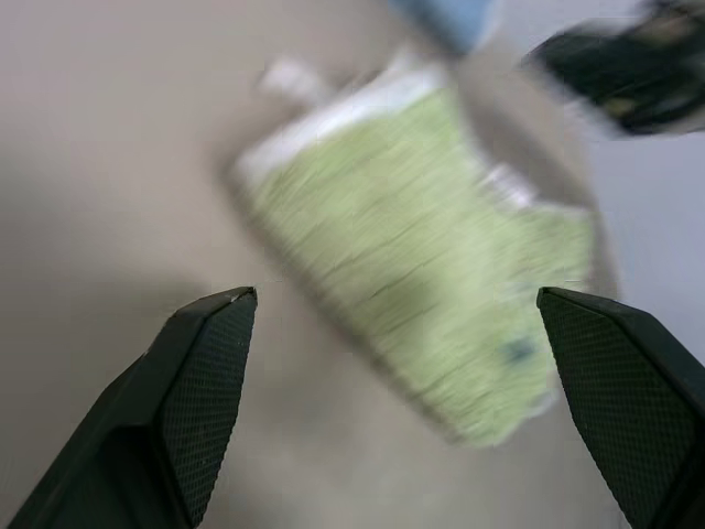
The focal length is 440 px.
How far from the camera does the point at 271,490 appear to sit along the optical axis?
0.088 m

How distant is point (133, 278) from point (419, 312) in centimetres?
8.5

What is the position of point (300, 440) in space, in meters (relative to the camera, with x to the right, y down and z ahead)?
(-0.012, 0.041, 0.099)

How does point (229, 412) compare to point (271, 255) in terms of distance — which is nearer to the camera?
point (229, 412)

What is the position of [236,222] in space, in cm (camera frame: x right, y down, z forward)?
(-3.3, -1.2, 12.4)

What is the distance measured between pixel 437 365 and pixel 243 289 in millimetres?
72

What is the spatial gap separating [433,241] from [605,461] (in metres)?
0.090

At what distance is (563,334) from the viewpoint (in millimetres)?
94

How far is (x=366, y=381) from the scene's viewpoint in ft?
0.412

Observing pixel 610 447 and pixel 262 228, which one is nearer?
pixel 610 447

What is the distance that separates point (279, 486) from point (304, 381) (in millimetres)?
27

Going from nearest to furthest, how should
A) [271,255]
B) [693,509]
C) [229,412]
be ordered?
[693,509] → [229,412] → [271,255]

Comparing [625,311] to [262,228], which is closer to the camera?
[625,311]

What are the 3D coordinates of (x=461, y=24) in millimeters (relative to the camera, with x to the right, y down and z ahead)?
(86, -189, 334)

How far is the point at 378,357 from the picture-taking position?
5.16 inches

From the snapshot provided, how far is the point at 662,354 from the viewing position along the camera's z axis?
0.066m

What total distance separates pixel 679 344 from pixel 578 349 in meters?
0.020

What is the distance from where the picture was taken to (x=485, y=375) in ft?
0.490

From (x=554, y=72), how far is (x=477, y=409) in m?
0.160

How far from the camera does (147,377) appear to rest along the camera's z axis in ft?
0.207

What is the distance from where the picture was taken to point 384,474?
0.114m

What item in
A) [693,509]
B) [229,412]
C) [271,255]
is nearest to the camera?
[693,509]

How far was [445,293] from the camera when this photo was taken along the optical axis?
0.150 m
